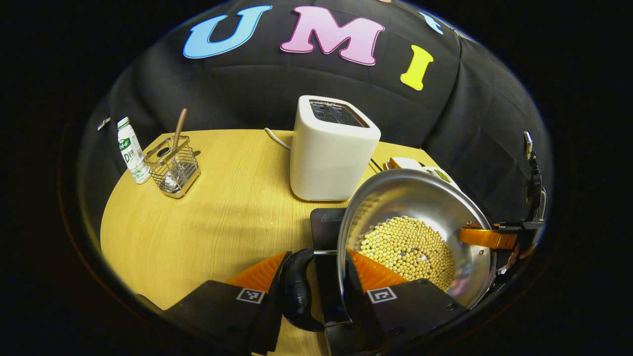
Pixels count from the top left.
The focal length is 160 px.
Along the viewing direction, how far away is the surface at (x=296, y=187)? 264 millimeters
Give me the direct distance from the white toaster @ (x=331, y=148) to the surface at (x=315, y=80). 449 millimeters
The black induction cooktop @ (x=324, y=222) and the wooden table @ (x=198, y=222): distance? 212 millimeters
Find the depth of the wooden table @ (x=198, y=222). 203 millimeters
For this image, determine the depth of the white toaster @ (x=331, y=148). 197 millimeters
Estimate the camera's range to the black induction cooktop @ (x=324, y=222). 199 millimeters
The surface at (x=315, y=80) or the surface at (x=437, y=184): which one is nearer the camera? The surface at (x=437, y=184)
